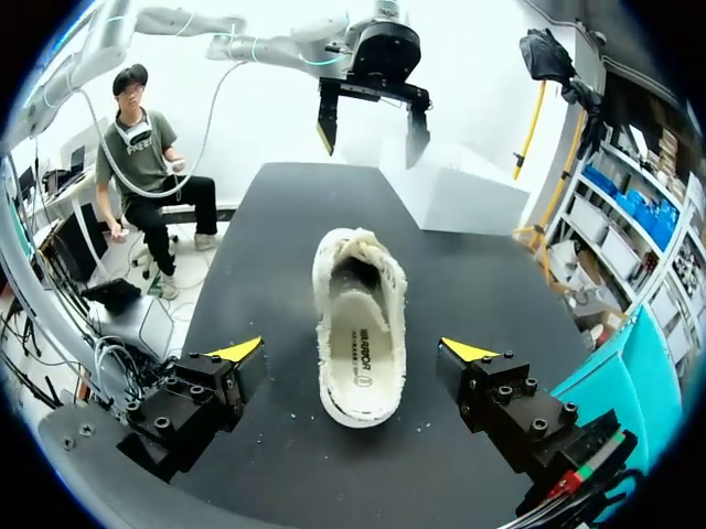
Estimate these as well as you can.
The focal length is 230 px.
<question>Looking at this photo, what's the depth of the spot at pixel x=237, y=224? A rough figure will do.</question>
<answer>16 inches.</answer>
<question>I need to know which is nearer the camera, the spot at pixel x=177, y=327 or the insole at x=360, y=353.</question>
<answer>The insole at x=360, y=353.</answer>
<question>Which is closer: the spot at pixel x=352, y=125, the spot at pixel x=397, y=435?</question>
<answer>The spot at pixel x=397, y=435.</answer>
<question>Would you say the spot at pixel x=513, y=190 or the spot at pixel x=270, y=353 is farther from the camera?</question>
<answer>The spot at pixel x=513, y=190.</answer>
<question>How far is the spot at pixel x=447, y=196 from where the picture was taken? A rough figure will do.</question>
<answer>17 inches.</answer>
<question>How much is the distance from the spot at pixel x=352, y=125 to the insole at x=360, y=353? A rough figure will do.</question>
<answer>60 inches.</answer>
